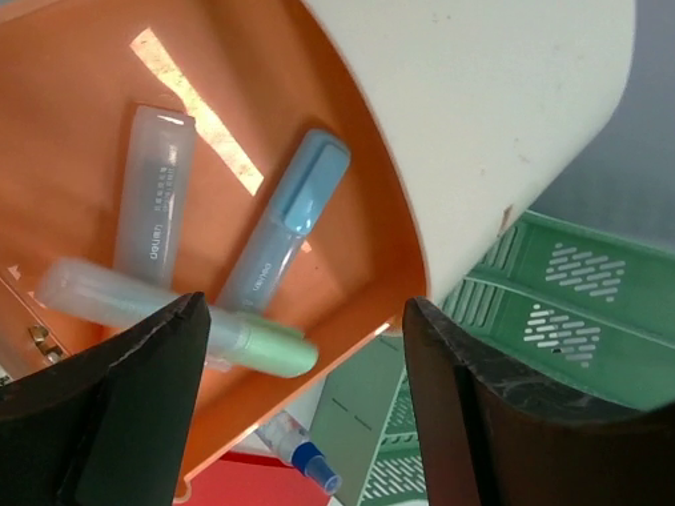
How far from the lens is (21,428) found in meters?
0.060

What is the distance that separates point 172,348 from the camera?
11.8 centimetres

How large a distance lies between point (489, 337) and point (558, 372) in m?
0.096

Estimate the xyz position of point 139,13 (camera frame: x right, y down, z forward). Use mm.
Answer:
(-67, -80, 171)

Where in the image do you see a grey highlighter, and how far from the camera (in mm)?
[153,196], 191 mm

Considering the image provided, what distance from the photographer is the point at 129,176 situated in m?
0.187

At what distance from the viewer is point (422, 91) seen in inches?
7.02

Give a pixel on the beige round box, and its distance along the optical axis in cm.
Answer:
[493, 69], 19.6 cm

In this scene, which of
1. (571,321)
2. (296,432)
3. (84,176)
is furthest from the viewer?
(571,321)

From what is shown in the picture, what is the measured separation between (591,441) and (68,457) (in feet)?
0.215

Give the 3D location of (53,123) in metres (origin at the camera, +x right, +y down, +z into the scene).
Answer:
(-0.095, -0.043, 0.171)

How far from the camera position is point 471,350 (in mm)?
101

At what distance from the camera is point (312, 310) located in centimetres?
26.8

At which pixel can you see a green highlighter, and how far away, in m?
(260, 346), 0.212 m

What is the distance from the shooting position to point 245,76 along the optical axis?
204mm

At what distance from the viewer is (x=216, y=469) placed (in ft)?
1.521

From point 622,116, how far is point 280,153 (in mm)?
373

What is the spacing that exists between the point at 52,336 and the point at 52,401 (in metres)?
0.135

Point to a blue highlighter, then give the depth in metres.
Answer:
[288,223], 0.227 metres

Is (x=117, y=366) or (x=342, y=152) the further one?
(x=342, y=152)

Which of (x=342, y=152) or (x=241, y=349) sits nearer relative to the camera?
(x=241, y=349)

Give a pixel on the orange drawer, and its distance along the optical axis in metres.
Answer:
[25, 123], 0.166 metres
